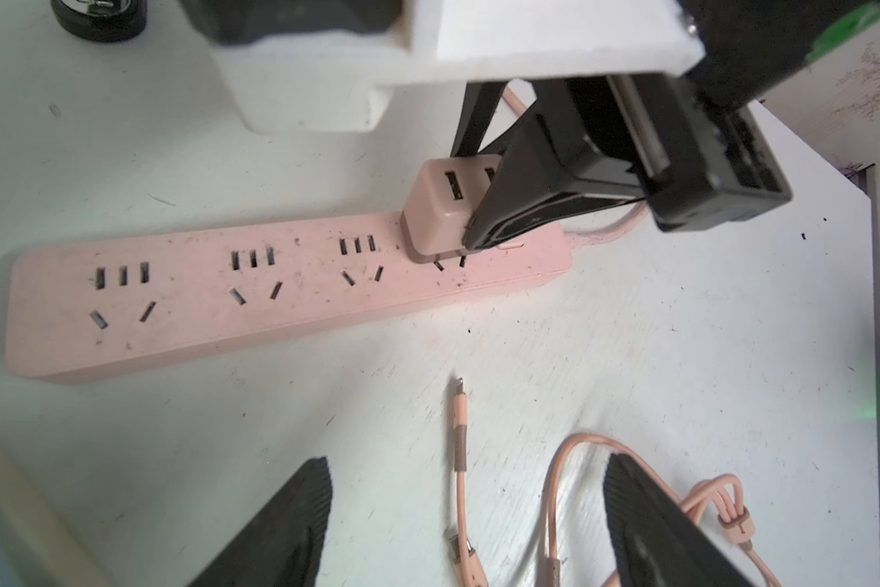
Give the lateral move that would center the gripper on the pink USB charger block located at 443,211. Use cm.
1.0 cm left
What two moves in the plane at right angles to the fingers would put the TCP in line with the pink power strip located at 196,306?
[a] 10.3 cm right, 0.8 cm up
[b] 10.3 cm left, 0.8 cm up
b
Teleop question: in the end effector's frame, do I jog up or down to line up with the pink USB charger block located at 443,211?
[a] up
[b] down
a
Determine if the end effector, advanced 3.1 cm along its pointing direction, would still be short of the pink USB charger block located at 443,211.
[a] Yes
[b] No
a
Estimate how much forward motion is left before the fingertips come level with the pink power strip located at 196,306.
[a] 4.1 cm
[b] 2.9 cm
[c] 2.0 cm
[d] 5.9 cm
d
